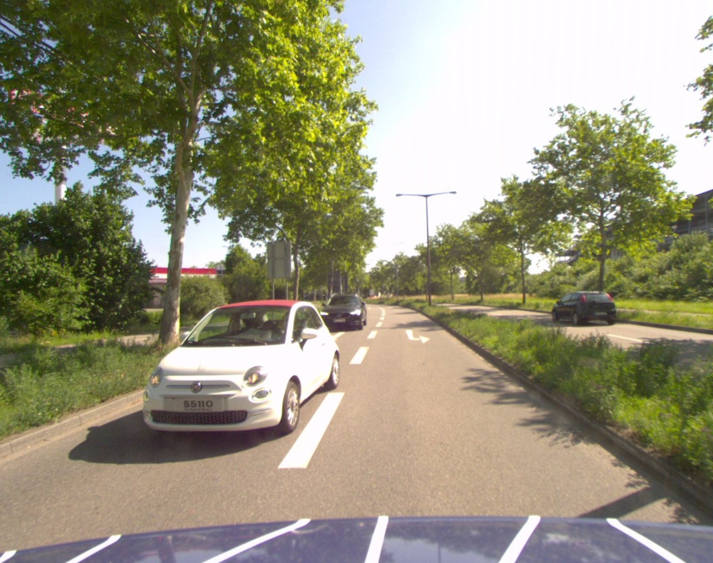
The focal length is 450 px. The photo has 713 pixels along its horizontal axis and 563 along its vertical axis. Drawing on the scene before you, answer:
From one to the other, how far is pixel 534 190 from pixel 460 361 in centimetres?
1810

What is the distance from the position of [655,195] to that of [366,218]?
23.1 m

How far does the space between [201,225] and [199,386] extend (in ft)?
42.7

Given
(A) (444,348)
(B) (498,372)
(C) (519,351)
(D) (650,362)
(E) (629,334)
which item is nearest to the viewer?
(D) (650,362)

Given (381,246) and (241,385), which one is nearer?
(241,385)

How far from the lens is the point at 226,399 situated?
4590mm

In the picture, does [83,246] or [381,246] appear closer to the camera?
[83,246]

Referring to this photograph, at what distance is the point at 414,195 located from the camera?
126 feet

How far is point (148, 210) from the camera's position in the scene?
50.1ft

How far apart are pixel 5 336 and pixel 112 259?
534 cm

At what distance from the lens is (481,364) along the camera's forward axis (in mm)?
9802

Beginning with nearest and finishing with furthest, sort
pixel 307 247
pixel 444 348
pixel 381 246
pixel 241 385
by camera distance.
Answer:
pixel 241 385
pixel 444 348
pixel 381 246
pixel 307 247

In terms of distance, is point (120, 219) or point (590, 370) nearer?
point (590, 370)

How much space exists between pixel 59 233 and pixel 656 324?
24820 mm

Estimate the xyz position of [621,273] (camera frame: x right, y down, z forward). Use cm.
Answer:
(3066, -87, 4962)

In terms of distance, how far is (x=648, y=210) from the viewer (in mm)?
21724

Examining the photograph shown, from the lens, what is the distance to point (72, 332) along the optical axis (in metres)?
20.3

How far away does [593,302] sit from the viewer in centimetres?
1737

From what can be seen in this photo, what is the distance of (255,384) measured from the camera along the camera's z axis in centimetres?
476

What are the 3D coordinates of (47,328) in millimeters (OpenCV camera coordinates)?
(-11520, 1796, 17546)

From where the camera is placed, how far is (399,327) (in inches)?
845

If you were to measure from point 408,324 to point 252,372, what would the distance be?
18.8 meters

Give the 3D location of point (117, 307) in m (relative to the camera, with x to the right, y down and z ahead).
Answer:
(-10.19, 1.13, 19.93)
